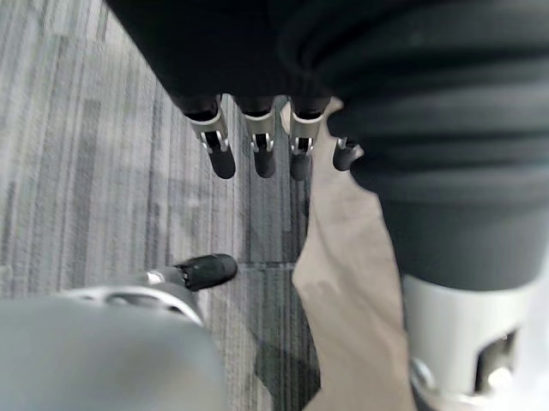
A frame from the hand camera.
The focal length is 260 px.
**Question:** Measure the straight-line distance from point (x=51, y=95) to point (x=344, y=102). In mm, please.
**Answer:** 698 millimetres

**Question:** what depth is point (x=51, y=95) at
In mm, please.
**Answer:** 523 millimetres

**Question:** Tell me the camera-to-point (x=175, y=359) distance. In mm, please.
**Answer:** 178 millimetres

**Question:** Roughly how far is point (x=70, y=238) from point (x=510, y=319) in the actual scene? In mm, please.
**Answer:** 632 millimetres

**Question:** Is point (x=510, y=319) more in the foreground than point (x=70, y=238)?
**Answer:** Yep

